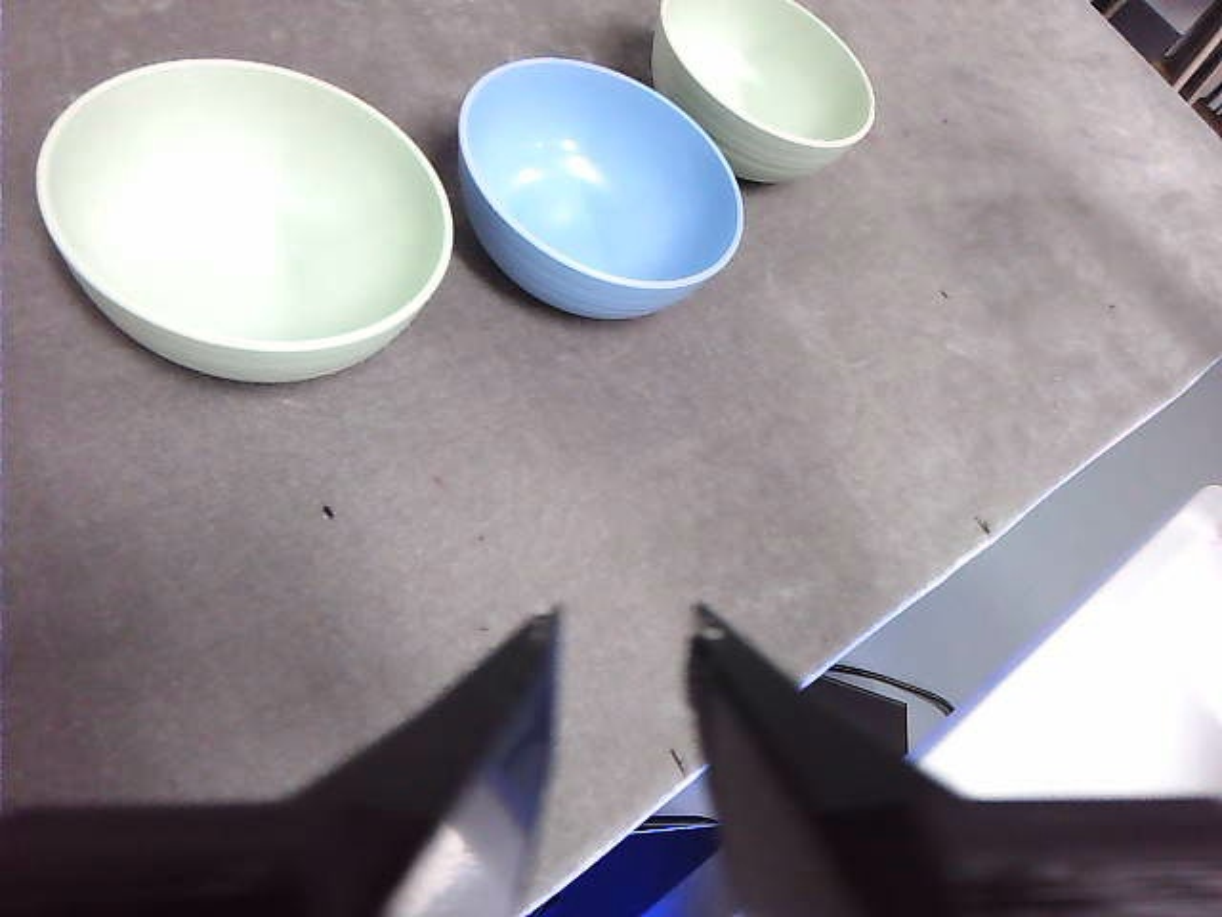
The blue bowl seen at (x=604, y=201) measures 0.13 meters across.
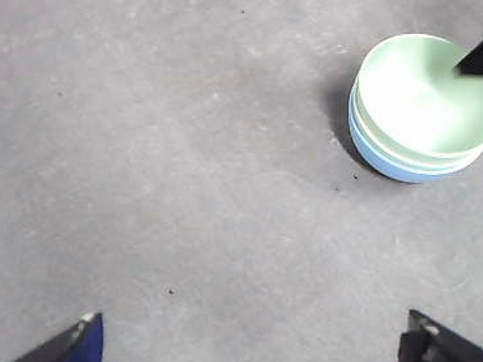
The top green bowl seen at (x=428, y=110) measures 0.14 meters across.
